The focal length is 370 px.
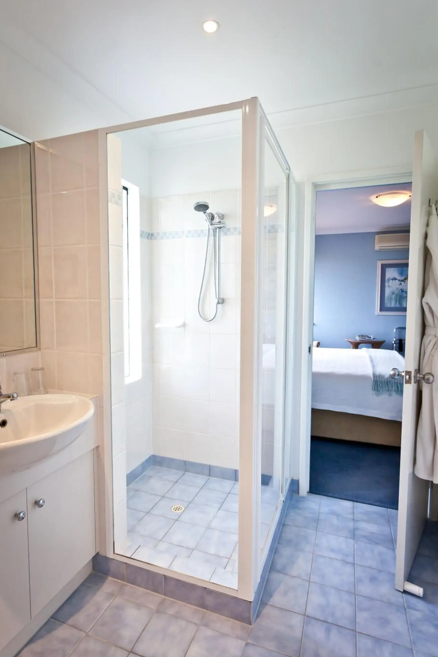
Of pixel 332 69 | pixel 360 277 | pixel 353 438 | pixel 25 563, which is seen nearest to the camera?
pixel 25 563

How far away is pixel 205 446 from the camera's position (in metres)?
2.76

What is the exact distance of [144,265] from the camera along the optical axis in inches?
106

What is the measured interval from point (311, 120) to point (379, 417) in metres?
2.39

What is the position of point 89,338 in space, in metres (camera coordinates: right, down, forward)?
(-0.61, 0.05, 1.75)

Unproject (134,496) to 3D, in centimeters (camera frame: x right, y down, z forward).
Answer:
(-56, 112, 243)

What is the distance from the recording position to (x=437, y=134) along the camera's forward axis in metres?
2.23

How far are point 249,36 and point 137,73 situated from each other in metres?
0.63

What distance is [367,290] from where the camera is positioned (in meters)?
5.38

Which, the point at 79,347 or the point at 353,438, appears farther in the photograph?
the point at 353,438

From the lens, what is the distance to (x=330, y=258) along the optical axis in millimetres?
5580

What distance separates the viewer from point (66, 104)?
203 cm

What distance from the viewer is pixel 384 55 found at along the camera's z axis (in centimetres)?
188

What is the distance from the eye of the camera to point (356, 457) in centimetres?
321

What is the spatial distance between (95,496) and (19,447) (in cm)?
79

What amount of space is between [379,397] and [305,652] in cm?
222

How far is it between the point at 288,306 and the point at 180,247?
2.93ft

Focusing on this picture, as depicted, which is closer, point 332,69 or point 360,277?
point 332,69

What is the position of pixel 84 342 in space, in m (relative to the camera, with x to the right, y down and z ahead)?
(-0.64, 0.07, 1.76)

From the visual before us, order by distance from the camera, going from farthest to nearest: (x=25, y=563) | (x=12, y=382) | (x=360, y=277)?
(x=360, y=277), (x=12, y=382), (x=25, y=563)

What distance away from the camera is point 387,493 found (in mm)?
2655

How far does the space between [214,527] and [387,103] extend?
8.80ft
